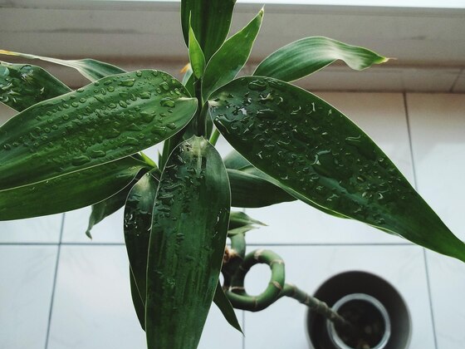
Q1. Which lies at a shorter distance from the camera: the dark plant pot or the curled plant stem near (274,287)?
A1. The curled plant stem.

